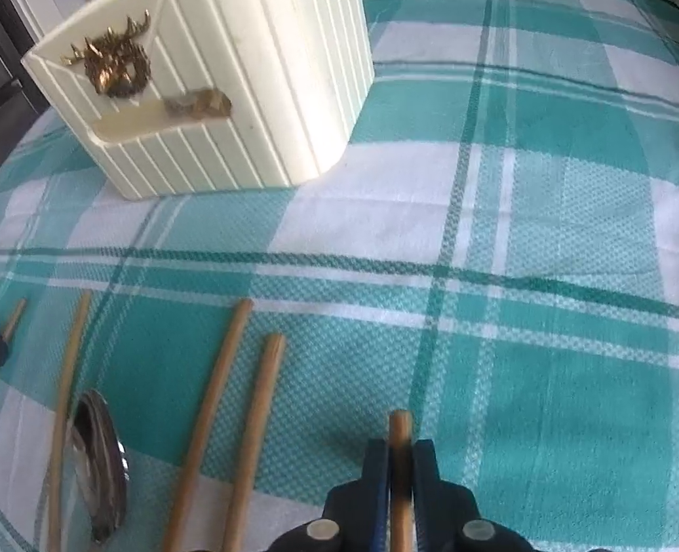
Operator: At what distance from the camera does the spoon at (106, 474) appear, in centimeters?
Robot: 12.6 centimeters.
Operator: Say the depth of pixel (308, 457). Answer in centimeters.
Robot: Looks like 13.1 centimeters.
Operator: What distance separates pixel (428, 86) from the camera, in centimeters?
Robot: About 23.0 centimeters.
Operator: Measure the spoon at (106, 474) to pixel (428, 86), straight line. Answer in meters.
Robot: It's about 0.265 meters.
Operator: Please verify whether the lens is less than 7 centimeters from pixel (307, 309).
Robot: Nope.
